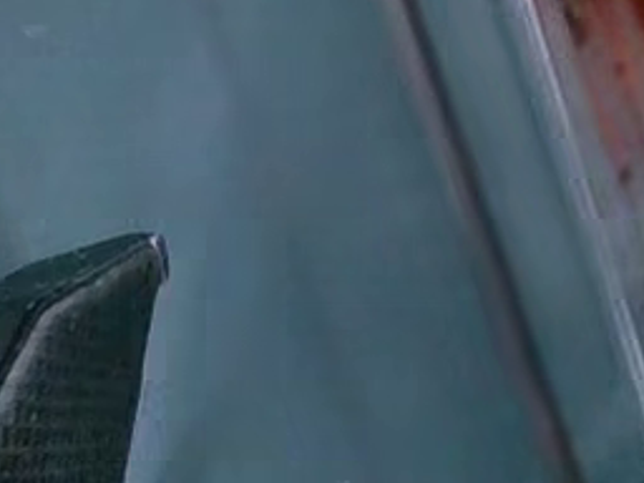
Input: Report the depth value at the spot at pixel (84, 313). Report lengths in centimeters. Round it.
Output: Depth: 8 cm.
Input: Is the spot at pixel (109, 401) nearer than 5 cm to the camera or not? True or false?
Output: False.
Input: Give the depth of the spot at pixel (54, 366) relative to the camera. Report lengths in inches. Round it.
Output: It's 3 in away.
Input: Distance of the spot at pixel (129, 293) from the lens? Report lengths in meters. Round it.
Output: Estimated at 0.09 m.
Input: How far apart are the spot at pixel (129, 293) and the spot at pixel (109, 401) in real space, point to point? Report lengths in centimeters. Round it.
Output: ~1 cm
